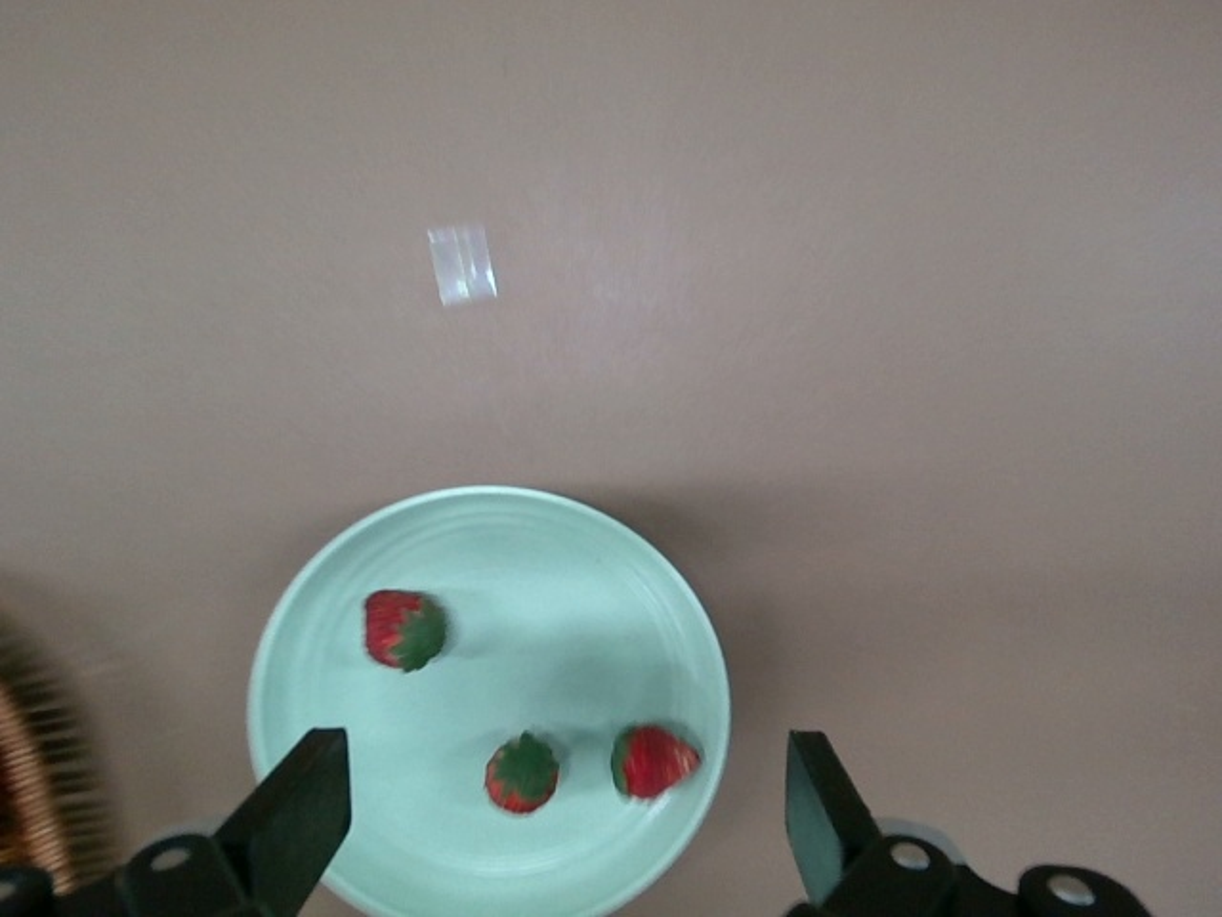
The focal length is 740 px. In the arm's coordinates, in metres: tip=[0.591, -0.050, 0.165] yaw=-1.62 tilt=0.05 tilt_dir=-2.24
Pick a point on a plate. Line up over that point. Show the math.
Plate: pixel (554, 583)
Spot straight below the gripper: (577, 567)
Offset right in the image ≈ -0.010 m
Offset up in the image ≈ -0.007 m
Image right, in the arm's axes = (cos(yaw), sin(yaw)) = (cos(-1.62), sin(-1.62)) = (-0.049, -0.999)
Image up, in the arm's axes = (-sin(yaw), cos(yaw)) = (0.999, -0.049)
Move = offset right × image right + offset up × image up = -0.010 × (-0.049, -0.999) + (-0.007) × (0.999, -0.049) = (-0.007, 0.010) m
New position = tip + move = (0.591, -0.050) + (-0.007, 0.010) = (0.584, -0.040) m
Length of the move = √((-0.007)² + 0.010²) = 0.012 m
Lined up already (within 0.02 m)? 0.012 < 0.02, so yes
